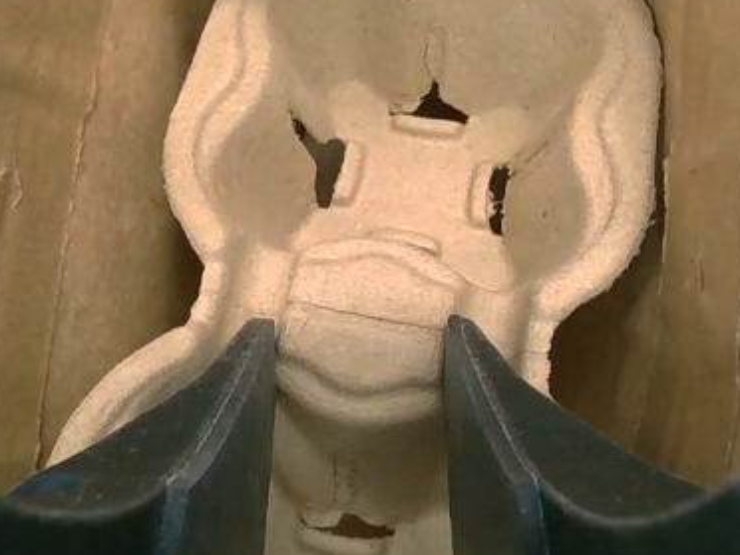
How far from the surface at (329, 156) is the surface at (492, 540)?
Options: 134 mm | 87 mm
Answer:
134 mm
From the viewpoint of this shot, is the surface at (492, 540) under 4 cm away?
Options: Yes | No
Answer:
No
